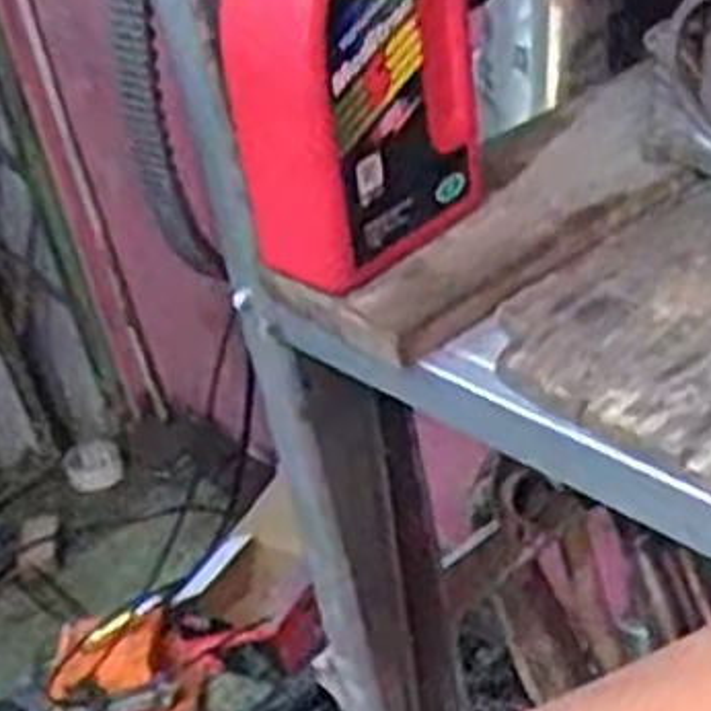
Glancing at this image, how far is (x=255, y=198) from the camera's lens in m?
0.621

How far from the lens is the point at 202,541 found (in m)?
1.968

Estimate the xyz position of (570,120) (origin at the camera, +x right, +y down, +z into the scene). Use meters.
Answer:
(0.117, -0.129, 0.743)

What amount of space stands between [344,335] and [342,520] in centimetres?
19.0

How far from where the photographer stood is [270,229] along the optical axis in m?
0.624

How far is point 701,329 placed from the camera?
1.927ft

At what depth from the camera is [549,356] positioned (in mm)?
583

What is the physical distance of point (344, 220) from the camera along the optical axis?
1.984 feet

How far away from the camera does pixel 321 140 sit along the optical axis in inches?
22.89

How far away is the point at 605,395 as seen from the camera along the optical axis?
554 millimetres

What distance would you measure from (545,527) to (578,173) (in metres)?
0.334

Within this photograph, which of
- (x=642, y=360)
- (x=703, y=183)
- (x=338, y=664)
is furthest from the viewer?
(x=338, y=664)

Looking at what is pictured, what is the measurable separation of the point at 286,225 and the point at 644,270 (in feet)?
0.543

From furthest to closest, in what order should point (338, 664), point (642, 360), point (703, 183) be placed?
1. point (338, 664)
2. point (703, 183)
3. point (642, 360)

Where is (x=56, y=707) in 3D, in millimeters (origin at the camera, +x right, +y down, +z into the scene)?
(-382, 457, 1830)

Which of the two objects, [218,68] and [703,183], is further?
[703,183]

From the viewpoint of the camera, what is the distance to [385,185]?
2.014 feet

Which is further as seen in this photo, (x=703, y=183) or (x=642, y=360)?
(x=703, y=183)

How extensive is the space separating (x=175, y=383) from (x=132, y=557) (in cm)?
29.2

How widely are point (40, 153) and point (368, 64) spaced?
4.740 feet

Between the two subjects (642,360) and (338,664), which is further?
(338,664)

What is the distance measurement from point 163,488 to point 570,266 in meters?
1.590

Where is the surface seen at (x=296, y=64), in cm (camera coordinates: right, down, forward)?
(-2.3, -11.8, 56.8)
